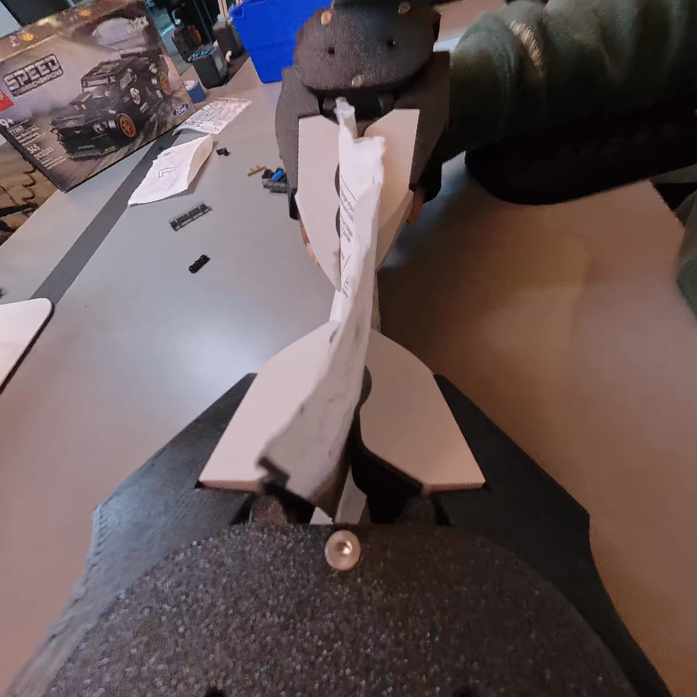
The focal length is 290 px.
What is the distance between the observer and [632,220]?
0.219m

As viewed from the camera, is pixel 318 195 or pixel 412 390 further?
pixel 318 195

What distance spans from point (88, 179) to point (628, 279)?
28.00 inches

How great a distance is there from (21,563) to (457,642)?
26.8cm

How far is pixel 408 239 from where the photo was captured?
0.845 feet

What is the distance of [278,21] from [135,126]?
0.976 feet

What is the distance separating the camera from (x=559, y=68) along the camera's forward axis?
0.700 feet

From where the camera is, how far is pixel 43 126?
411 mm

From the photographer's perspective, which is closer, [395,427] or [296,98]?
[395,427]

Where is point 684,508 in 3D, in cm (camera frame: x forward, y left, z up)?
(13.2, -15.1, -7.2)

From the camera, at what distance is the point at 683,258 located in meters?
0.189

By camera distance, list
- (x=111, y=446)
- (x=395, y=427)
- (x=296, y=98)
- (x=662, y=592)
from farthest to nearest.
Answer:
(x=111, y=446) → (x=296, y=98) → (x=662, y=592) → (x=395, y=427)

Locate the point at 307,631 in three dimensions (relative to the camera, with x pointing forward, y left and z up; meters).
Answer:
(0.040, 0.006, -0.039)

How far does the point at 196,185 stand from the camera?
15.36 inches

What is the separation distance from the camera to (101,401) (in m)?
0.231

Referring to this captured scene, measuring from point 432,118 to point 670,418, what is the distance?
0.195m

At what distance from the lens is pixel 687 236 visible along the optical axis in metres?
0.198

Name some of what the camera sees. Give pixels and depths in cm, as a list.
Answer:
- printed sheet (219, 113): 50.3 cm
- white paper bag (358, 211): 12.6 cm
- toy car box (86, 94): 42.3 cm
- grey table (188, 339): 24.8 cm
